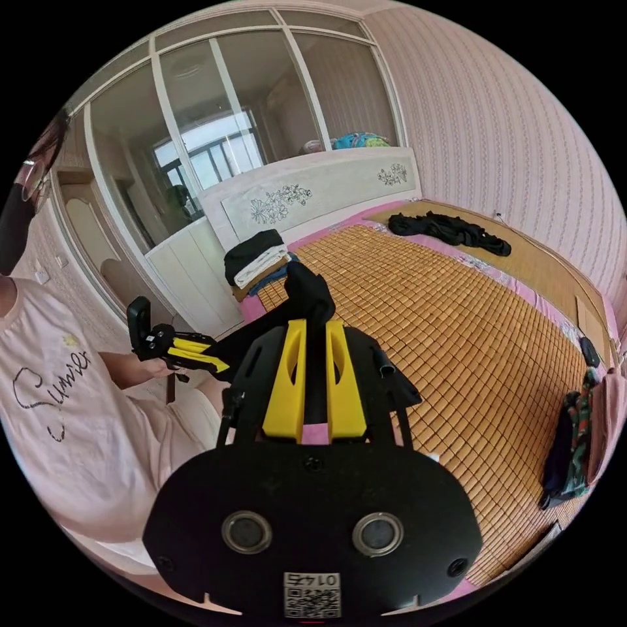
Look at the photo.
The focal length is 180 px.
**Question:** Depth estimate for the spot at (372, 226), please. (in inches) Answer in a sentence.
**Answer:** The distance between the camera and the spot at (372, 226) comes out to 46.6 inches.

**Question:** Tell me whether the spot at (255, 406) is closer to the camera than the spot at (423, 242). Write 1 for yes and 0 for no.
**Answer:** 1

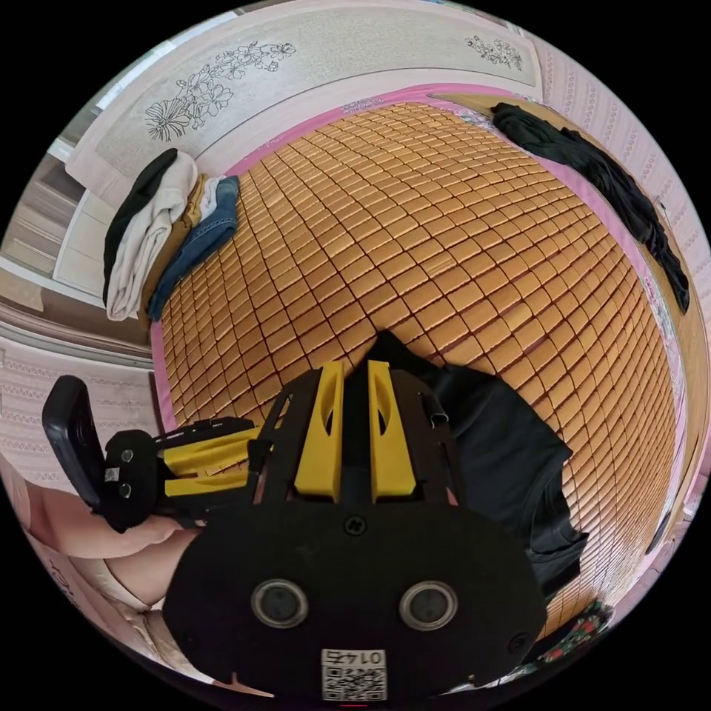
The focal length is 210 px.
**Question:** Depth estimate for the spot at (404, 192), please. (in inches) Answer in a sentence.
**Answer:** The distance between the camera and the spot at (404, 192) comes out to 10.9 inches.

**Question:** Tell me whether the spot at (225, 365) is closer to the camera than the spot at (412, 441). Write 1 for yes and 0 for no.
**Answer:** 0

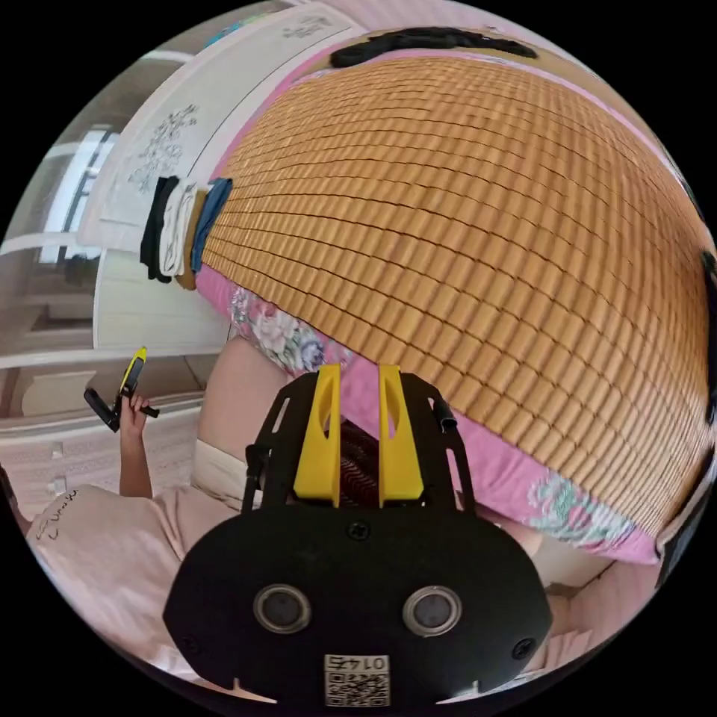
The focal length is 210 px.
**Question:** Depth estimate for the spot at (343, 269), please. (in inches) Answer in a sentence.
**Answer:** The distance between the camera and the spot at (343, 269) comes out to 11.5 inches.

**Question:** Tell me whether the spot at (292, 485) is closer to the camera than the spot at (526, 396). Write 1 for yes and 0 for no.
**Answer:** 1

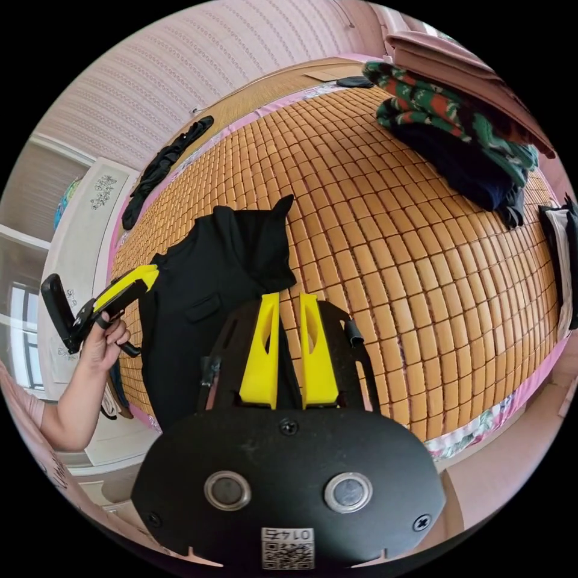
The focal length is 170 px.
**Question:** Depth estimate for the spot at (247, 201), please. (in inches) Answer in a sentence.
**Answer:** The distance between the camera and the spot at (247, 201) comes out to 12.4 inches.

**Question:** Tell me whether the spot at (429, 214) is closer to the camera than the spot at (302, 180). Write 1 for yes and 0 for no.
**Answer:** 1

